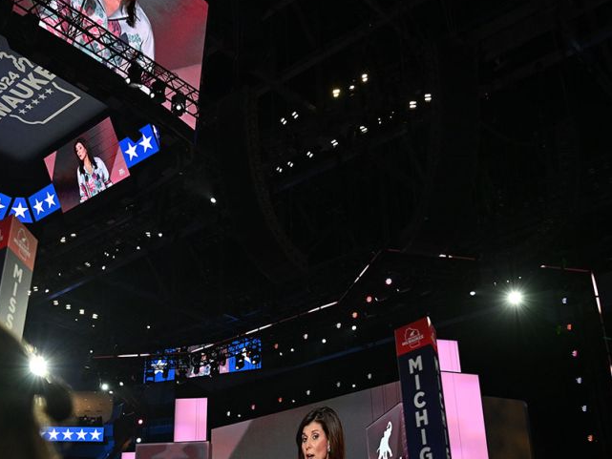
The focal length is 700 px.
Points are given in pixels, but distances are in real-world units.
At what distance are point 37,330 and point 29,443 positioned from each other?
1913 centimetres

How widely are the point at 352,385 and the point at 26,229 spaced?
12103 millimetres

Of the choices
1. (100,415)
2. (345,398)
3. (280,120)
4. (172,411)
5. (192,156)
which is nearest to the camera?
(192,156)

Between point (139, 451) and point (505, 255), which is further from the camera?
point (139, 451)

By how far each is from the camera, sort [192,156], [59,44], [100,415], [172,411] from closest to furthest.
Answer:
1. [59,44]
2. [192,156]
3. [172,411]
4. [100,415]

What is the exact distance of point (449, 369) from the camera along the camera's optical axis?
1546 cm

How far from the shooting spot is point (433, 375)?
38.2 feet

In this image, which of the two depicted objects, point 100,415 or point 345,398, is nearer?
point 345,398

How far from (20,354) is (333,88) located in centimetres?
1006

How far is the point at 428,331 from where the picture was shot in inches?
484

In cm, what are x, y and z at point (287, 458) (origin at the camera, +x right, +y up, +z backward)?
(-45, -550, -1652)

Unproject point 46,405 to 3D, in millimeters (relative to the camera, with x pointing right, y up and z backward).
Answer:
(-629, -425, -1642)

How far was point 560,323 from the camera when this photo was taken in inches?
581

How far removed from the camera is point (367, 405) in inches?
630

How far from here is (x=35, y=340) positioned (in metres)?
19.5

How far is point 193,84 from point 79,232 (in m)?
4.91

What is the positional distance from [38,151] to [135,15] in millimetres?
2989

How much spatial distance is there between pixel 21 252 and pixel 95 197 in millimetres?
3778

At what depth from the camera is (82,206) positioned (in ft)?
32.3

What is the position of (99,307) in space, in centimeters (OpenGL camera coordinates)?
(-536, -204, -1786)

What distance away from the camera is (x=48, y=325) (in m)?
18.9

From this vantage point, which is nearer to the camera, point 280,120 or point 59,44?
point 59,44

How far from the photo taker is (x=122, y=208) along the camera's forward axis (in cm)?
1250
